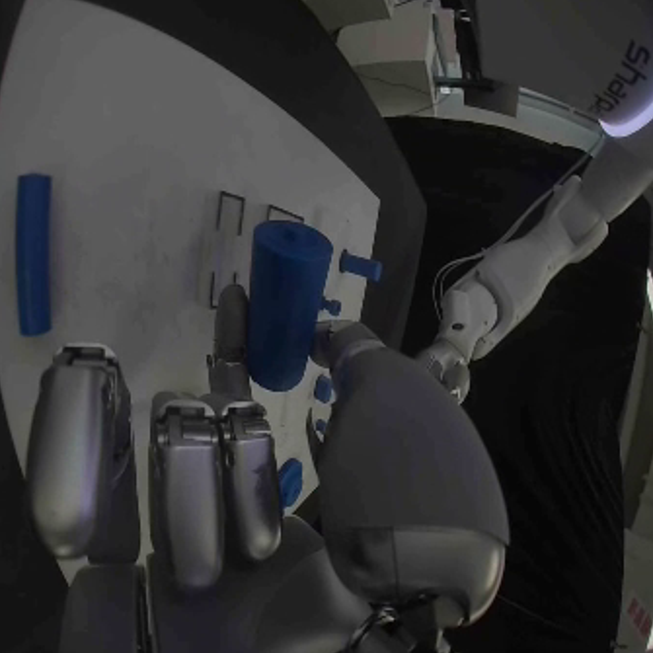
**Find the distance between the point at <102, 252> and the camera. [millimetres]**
91 mm.

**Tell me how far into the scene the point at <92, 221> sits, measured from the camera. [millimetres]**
84 mm.

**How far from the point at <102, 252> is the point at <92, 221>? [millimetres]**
13 mm.

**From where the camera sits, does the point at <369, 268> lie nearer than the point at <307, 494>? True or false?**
True.

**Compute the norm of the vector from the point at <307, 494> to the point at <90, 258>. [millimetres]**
387 mm.

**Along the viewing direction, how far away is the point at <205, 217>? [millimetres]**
139 mm.

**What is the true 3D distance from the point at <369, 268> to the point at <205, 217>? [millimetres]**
169 mm.

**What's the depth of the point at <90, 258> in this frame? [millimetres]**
87 mm.

